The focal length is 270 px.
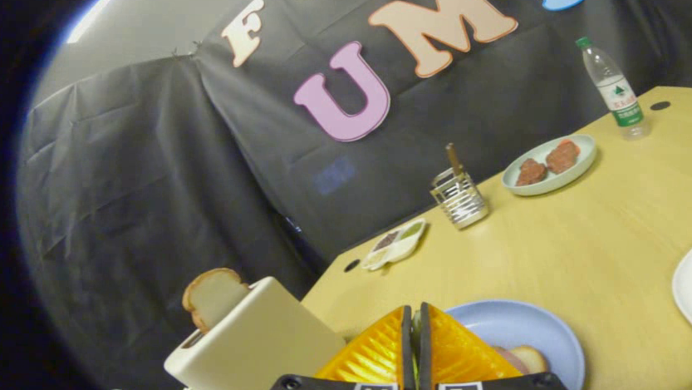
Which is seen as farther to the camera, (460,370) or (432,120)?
(432,120)

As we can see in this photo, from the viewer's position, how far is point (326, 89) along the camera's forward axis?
2.901ft

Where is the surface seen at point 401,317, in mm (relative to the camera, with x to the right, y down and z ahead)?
(25, 70, 122)

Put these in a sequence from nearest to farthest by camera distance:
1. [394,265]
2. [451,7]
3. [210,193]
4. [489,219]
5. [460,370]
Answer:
[460,370] → [489,219] → [394,265] → [451,7] → [210,193]

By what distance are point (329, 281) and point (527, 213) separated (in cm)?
55.8

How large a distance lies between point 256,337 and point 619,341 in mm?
341

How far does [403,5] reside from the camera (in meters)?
0.654

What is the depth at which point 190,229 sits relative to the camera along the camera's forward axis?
771 millimetres

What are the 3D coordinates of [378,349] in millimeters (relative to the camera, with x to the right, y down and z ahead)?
(9, 73, 96)

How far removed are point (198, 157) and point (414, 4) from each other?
0.943m

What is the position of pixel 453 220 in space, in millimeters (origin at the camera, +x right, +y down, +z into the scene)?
(203, 57, 489)

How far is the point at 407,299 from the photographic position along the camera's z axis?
382 millimetres

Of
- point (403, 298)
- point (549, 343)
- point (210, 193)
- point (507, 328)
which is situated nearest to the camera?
point (549, 343)

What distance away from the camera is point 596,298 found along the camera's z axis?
14.3 centimetres

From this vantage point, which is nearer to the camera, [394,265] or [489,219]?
[489,219]

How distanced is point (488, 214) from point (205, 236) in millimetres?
810

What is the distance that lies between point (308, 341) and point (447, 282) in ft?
0.706

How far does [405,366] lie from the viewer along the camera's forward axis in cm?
8.1

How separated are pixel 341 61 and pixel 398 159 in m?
0.434

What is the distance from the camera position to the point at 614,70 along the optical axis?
237 mm

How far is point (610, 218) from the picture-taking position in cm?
20.4

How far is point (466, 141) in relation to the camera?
72.5 centimetres

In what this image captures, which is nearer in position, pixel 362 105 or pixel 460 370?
pixel 460 370
